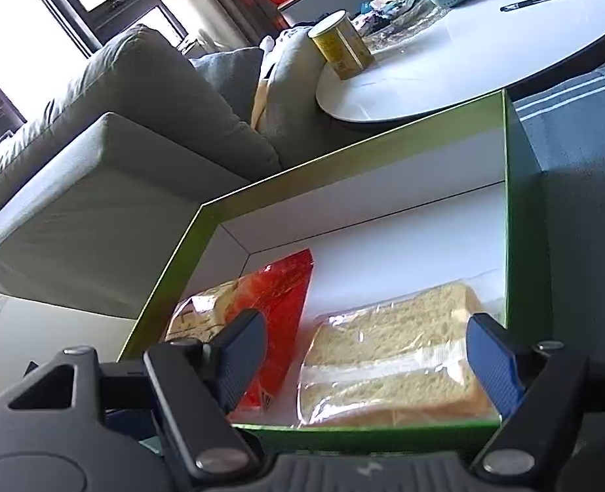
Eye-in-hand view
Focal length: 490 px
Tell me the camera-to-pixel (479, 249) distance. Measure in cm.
28.3 cm.
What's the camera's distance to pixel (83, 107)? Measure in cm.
59.7 cm.
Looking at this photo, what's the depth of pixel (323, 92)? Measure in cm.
94.2 cm.
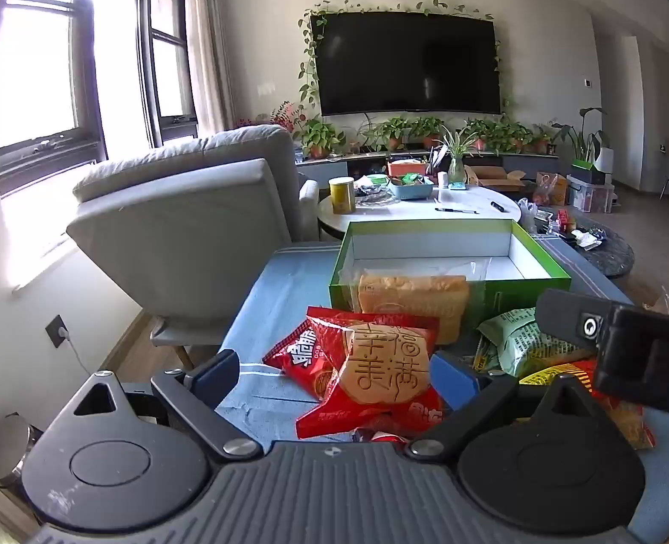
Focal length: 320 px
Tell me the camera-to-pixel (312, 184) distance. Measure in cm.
112.8 cm.
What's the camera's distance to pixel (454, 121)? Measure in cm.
239.4 cm.
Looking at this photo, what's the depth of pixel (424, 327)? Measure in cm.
29.0 cm.
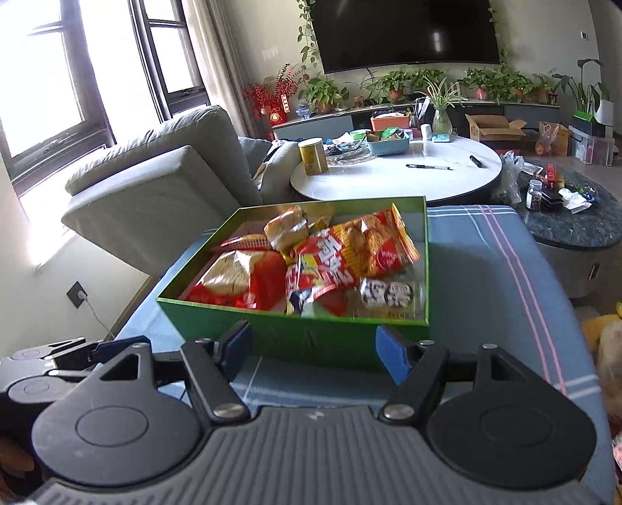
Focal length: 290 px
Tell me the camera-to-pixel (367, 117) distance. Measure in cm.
212.2 cm.
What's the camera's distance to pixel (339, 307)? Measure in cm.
23.5 cm.
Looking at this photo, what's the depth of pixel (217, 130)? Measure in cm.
58.3 cm.
